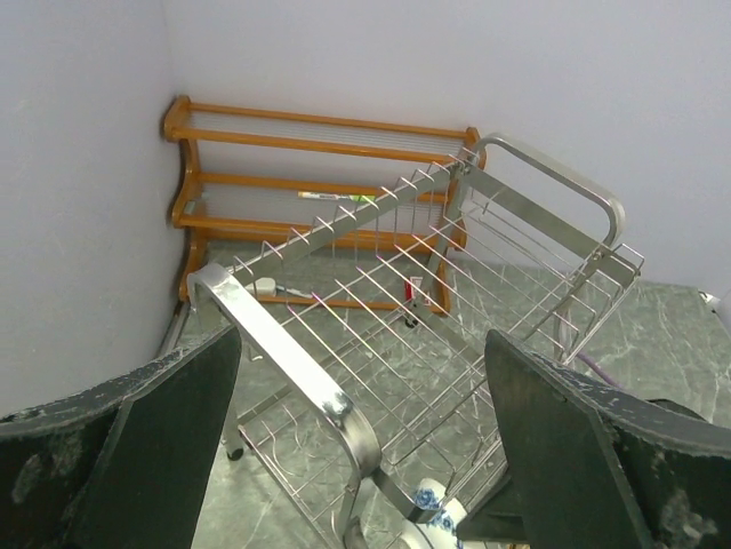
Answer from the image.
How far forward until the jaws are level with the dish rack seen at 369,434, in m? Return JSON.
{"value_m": 0.021}
